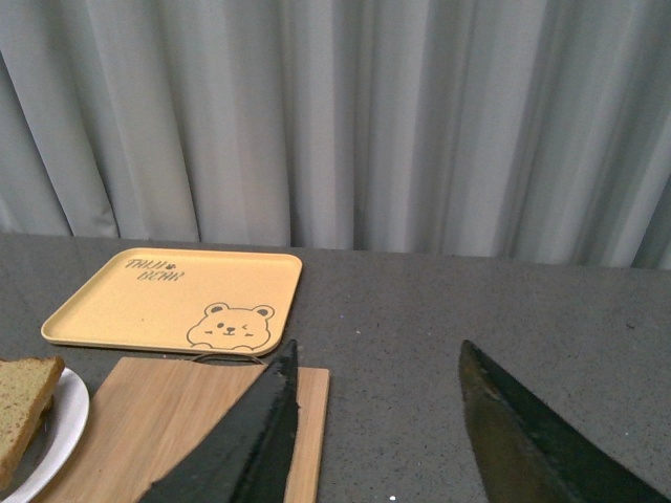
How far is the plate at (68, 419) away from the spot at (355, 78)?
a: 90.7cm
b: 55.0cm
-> b
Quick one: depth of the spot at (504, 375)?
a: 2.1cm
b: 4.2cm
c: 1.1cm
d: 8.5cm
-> d
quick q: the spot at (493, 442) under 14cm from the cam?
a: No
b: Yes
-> b
